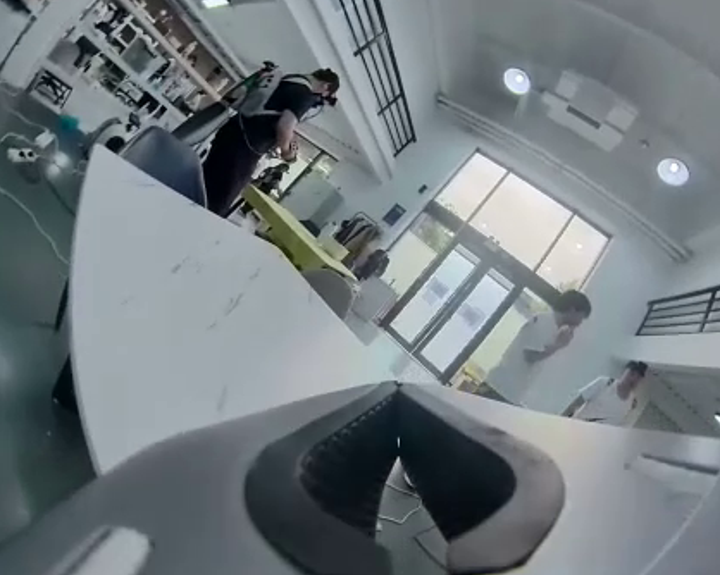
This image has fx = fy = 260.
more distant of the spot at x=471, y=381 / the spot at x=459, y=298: The spot at x=459, y=298.
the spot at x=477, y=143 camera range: 465cm.
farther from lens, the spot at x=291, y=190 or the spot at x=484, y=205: The spot at x=291, y=190.
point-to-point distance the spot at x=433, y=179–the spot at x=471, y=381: 382cm.
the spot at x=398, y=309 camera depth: 487cm.
